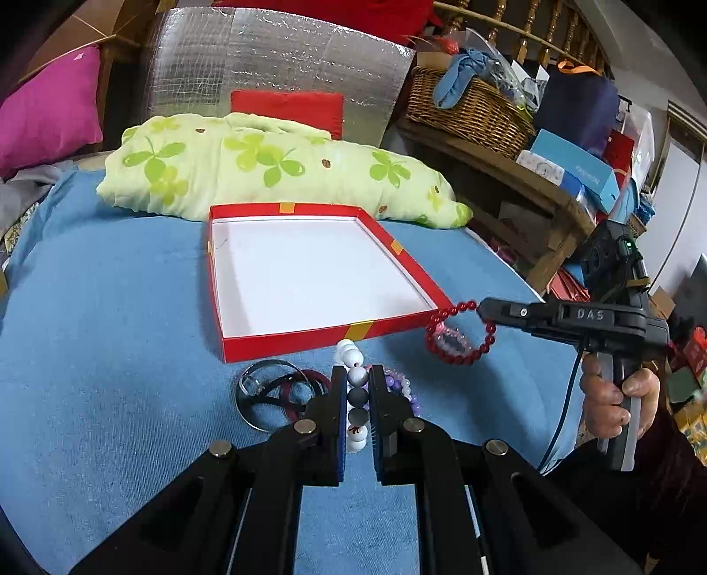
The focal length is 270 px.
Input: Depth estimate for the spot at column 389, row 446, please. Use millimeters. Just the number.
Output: 72
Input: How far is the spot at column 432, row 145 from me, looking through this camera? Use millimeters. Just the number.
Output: 837
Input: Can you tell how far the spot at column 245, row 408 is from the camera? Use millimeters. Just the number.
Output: 188
